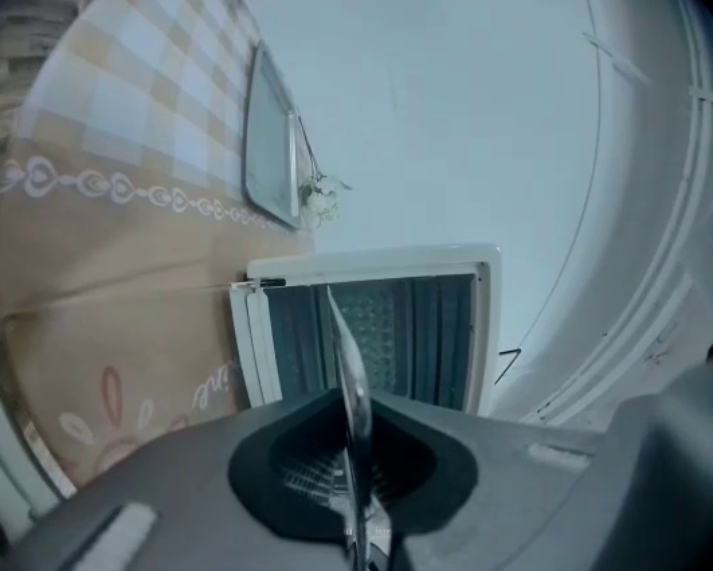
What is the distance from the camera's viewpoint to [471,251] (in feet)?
0.57

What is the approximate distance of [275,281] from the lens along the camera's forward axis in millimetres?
190

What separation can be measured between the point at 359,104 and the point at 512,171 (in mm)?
667

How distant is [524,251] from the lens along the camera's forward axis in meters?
0.91

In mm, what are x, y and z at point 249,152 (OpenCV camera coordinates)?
(-130, -166, 206)

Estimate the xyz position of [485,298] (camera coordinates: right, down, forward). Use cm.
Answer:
(12.6, 1.3, 18.2)

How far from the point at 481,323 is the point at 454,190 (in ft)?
2.46

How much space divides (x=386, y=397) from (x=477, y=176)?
925 mm

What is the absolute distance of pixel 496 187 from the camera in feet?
2.40

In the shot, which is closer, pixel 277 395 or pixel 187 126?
pixel 187 126

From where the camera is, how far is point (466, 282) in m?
0.20

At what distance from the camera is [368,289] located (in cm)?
42.8

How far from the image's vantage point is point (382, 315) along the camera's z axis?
0.43 meters

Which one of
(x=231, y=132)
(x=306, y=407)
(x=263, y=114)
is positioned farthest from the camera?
(x=263, y=114)

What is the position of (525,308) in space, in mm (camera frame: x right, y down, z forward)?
(1132, 145, 1152)

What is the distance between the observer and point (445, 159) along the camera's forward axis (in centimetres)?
67.8

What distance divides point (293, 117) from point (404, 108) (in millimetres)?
431

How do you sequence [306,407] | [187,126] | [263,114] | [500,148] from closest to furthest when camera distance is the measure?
[306,407] → [187,126] → [263,114] → [500,148]

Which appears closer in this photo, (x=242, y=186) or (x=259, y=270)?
(x=259, y=270)

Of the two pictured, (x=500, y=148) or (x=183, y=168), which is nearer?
(x=183, y=168)

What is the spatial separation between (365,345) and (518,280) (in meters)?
1.09

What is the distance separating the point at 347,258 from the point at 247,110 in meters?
0.26

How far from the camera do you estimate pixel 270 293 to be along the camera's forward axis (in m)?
0.20
